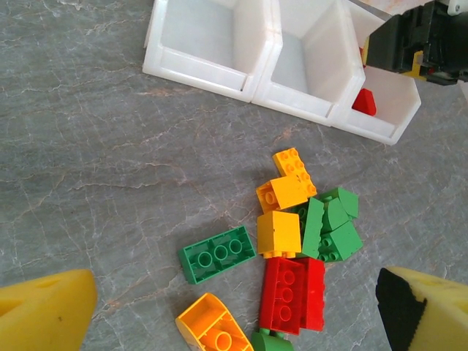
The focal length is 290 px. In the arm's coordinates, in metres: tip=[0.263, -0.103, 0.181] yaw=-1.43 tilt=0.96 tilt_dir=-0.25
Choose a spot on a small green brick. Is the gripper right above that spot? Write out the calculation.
Small green brick: pixel (349, 200)
Where the gripper would land: (137, 292)
Offset right in the image ~ 0.222 m
Offset up in the image ~ 0.100 m
Image right, in the arm's axes = (cos(yaw), sin(yaw)) = (cos(-1.43), sin(-1.43)) = (0.140, -0.990)
Image up, in the arm's axes = (-sin(yaw), cos(yaw)) = (0.990, 0.140)
Move = offset right * image right + offset up * image up = 0.222 * (0.140, -0.990) + 0.100 * (0.990, 0.140) = (0.130, -0.206) m
Target = tip + move = (0.263, -0.103) + (0.130, -0.206) = (0.393, -0.309) m
Distance to move = sqrt(0.130**2 + (-0.206)**2) = 0.244 m
Lined up (within 0.02 m)? 0.244 >= 0.02, so no
